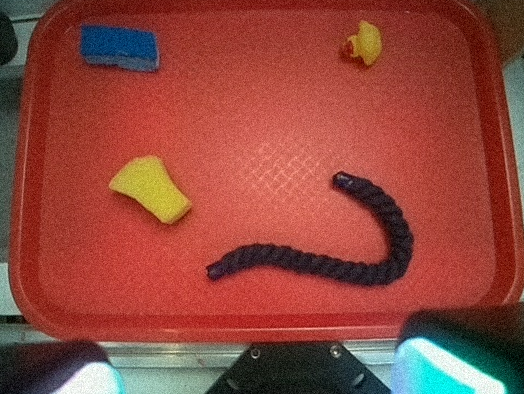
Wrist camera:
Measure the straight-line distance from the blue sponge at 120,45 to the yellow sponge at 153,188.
13.2 centimeters.
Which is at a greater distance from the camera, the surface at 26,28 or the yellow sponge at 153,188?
The surface at 26,28.
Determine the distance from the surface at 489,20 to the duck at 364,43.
12.3 centimeters.
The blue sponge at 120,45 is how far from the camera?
30.4 centimeters.
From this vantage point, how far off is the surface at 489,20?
31.2 centimeters.
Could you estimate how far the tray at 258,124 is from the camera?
30.3 centimeters.
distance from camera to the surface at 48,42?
31.0 centimeters.
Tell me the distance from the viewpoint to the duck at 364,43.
29.7 centimeters.
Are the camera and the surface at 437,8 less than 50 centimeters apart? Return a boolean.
True
